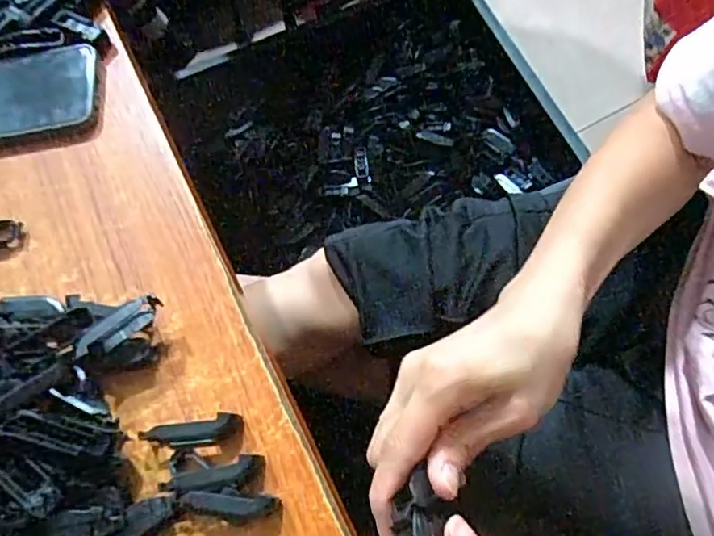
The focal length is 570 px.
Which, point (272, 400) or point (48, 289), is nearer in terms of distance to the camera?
point (272, 400)

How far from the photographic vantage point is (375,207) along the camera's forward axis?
2.621 feet

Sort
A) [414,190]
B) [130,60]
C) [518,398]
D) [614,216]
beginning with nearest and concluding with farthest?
[518,398], [614,216], [130,60], [414,190]

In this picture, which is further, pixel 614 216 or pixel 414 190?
pixel 414 190

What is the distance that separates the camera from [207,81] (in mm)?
842

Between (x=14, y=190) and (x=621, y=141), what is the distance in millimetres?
422

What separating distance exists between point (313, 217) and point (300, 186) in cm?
5.4

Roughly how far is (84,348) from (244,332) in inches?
3.51

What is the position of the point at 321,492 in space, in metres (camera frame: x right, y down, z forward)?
(-0.019, 0.122, 0.313)

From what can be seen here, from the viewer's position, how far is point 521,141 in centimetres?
78.9

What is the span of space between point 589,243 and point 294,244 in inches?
20.54

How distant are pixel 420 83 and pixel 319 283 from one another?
1.521ft

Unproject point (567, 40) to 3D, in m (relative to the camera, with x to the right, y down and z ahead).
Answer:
(0.414, -0.447, 1.116)

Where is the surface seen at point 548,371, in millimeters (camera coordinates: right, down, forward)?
(85, 46, 253)

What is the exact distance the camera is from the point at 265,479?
317 millimetres

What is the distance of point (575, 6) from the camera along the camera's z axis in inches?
44.71

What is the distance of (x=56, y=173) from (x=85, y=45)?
0.353 ft

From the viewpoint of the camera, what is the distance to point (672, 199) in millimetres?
357

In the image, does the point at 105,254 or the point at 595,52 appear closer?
the point at 105,254

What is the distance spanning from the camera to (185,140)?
0.838 meters

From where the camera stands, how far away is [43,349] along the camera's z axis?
349mm

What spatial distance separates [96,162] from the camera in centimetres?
42.2

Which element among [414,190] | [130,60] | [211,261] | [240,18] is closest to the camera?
[211,261]
